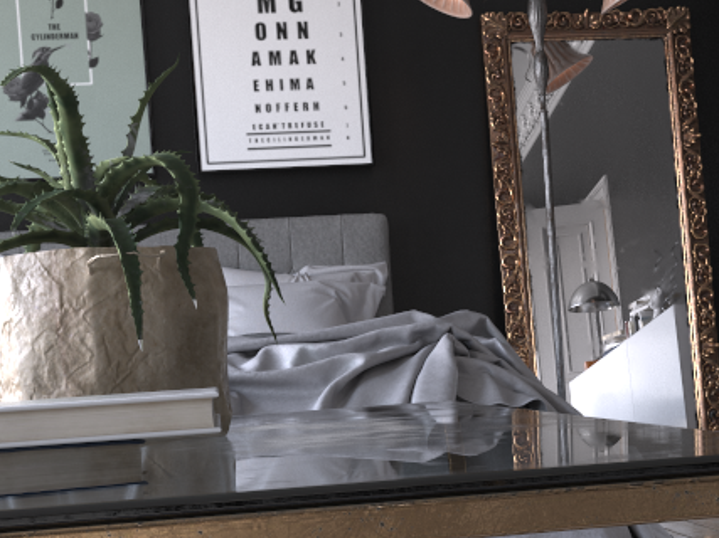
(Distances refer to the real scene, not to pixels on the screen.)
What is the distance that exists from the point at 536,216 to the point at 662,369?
2.98ft

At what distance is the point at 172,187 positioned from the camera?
67.4 inches

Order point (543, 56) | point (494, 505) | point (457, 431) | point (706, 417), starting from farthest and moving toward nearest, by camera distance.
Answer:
1. point (706, 417)
2. point (543, 56)
3. point (457, 431)
4. point (494, 505)

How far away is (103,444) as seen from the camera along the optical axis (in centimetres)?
91

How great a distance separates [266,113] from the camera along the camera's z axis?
6.79 meters

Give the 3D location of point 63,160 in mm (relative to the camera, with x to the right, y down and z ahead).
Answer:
(-294, -106, 1532)

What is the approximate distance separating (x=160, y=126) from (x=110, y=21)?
50cm

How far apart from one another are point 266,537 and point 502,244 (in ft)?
19.7

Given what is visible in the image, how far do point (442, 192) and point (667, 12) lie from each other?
53.1 inches

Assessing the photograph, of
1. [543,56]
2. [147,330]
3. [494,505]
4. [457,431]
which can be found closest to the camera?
[494,505]

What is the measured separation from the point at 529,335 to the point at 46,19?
252 centimetres

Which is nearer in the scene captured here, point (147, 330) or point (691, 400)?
point (147, 330)

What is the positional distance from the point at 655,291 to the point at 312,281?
1.66 metres

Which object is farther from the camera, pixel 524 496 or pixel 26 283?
pixel 26 283

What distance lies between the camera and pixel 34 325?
1457 millimetres

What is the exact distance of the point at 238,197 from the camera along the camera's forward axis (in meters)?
6.80

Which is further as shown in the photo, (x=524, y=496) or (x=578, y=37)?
(x=578, y=37)

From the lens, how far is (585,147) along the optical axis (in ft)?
22.6

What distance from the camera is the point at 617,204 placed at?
22.5 ft

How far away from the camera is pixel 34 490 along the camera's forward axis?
895 millimetres

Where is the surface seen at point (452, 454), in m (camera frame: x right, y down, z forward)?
(0.06, 0.12, 0.99)

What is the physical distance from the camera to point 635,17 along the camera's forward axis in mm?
7000

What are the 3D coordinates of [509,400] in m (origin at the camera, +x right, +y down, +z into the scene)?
(0.41, 0.36, 4.09)
